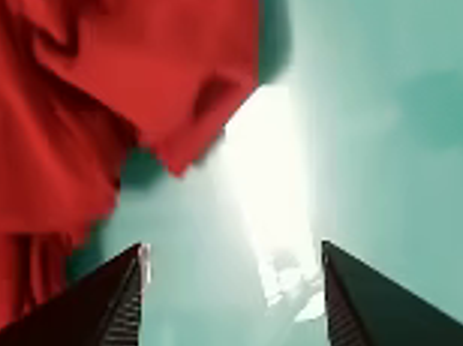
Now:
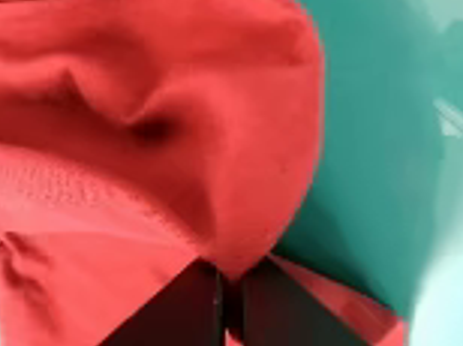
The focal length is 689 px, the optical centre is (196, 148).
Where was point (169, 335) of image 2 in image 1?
on the gripper
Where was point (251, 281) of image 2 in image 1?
on the gripper
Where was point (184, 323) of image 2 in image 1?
on the gripper
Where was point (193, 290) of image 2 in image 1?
on the gripper
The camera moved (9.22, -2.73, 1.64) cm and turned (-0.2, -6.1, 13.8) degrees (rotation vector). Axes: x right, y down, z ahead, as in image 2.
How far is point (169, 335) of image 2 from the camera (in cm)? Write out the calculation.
Same point in image 1: it moves with the camera, so can't triangulate
Depth by eye ≈ 13.6 cm
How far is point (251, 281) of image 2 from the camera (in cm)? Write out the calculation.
Same point in image 1: it moves with the camera, so can't triangulate
Depth by eye ≈ 16.5 cm
